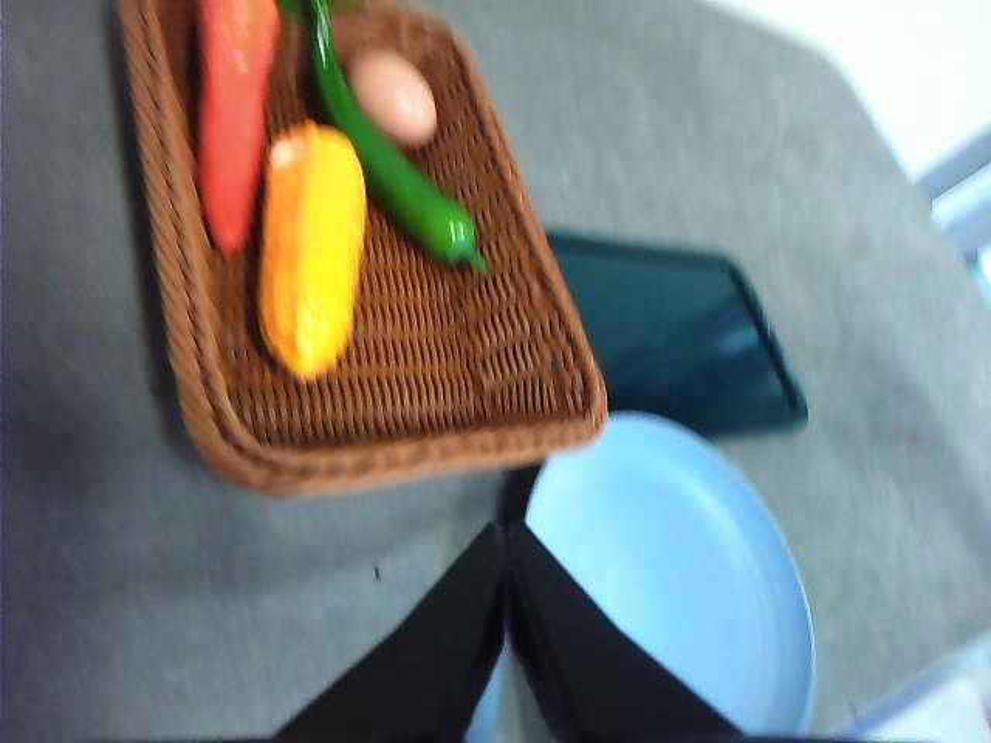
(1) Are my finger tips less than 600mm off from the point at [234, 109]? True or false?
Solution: True
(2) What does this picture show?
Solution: A brown woven basket holding colourful vegetable-like items and an egg-shaped object sits on a grey surface beside a light blue plate and a dark rectangular object, with a dark gripper at the bottom.
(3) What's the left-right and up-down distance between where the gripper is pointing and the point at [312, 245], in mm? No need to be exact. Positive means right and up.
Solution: [-86, +16]
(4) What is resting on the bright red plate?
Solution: The plate is light blue, not red, and looks empty.
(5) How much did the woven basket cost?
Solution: Can't tell from the photo.
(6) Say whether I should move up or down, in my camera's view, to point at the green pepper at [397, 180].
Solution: up
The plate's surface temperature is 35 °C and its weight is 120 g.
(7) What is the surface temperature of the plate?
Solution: 35 °C
